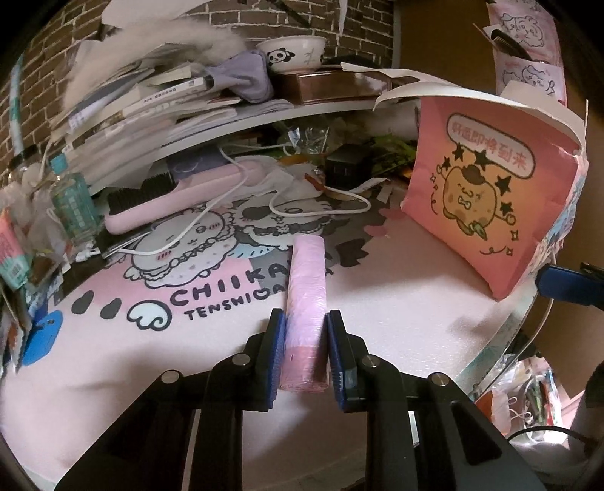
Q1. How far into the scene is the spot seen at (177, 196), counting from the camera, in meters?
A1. 0.210

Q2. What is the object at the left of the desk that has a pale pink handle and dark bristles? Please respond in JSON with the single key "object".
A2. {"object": "hairbrush"}

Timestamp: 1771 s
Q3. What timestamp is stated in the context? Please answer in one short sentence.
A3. The stated timestamp is 1771 s.

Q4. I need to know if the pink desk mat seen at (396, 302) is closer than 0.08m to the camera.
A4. Nope.

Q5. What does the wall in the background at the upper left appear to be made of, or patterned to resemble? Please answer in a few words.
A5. Brown brick

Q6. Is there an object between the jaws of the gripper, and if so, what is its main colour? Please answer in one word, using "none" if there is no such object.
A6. Pink

